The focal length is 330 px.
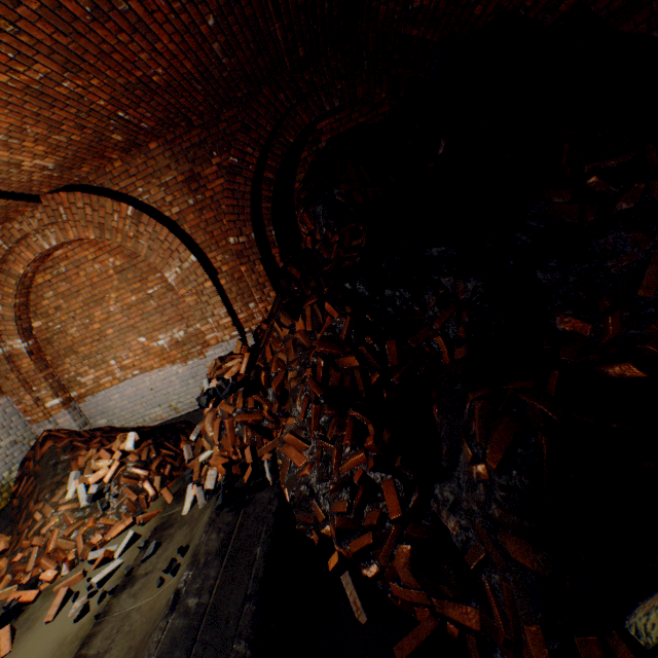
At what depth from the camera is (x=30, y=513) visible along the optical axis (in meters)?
5.09

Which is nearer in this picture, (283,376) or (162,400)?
(283,376)

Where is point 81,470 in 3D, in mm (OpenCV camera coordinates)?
(-4175, 2387, 5555)

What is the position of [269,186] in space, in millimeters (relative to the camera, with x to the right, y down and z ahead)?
(-908, -2186, 5051)

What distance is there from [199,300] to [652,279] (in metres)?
5.34

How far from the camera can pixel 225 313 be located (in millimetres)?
5488

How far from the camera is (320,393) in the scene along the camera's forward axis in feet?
11.2

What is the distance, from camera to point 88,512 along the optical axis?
16.0ft

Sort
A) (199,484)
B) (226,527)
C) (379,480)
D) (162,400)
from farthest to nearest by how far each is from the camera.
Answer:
(162,400)
(199,484)
(226,527)
(379,480)

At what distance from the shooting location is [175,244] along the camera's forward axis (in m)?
5.17

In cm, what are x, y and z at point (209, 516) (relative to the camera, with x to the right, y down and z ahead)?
(-125, 195, 342)

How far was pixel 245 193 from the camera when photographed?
16.2ft

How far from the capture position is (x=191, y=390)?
6.39 metres

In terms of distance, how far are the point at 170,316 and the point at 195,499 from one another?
319 cm

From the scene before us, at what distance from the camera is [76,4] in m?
2.46

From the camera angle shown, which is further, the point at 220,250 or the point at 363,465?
the point at 220,250

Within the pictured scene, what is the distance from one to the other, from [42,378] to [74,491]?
91.2 inches

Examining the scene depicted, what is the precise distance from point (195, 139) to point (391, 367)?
14.4ft

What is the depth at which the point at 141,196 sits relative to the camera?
511 centimetres

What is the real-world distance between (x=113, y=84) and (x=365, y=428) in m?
4.29

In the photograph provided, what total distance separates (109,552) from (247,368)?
2838 mm

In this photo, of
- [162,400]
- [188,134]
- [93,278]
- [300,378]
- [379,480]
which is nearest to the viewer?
[379,480]

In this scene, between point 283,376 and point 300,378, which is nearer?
point 300,378
